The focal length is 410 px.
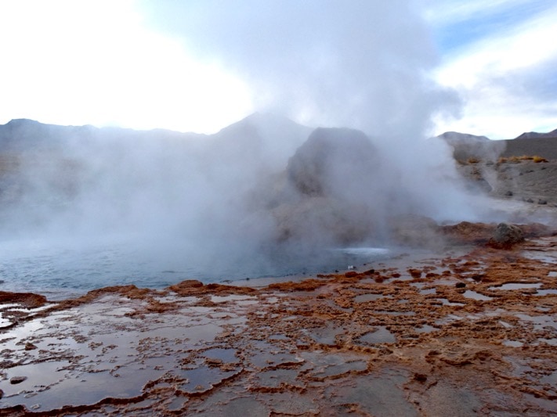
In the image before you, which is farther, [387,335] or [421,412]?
[387,335]

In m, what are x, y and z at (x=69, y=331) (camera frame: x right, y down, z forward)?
(-2.35, 1.38, 4.65)

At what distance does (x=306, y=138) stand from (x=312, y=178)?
10.4 ft

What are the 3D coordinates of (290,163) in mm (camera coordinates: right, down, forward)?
(349, -1303, 11917)

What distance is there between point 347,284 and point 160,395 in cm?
389

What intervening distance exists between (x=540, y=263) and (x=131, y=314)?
6929 mm

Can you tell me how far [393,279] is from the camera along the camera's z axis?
6756 millimetres

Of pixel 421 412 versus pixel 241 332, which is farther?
pixel 241 332

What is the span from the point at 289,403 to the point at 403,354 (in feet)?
4.26

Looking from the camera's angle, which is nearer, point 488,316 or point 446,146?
point 488,316

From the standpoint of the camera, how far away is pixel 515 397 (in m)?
2.99

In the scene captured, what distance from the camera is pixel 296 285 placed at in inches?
259

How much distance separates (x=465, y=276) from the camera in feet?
21.9

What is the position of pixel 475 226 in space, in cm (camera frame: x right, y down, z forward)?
(500, 46, 1026)

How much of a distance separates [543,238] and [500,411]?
8.23 meters

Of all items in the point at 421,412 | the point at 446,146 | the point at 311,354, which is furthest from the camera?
the point at 446,146

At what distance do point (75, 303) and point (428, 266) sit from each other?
5961 mm

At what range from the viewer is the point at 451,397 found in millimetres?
3047

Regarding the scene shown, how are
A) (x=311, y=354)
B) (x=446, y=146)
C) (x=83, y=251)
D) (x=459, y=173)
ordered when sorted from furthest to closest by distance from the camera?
(x=459, y=173)
(x=446, y=146)
(x=83, y=251)
(x=311, y=354)

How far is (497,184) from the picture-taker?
19404mm

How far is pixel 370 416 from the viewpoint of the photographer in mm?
2842

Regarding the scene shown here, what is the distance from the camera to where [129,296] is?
20.0ft

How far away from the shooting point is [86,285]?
6.91 metres
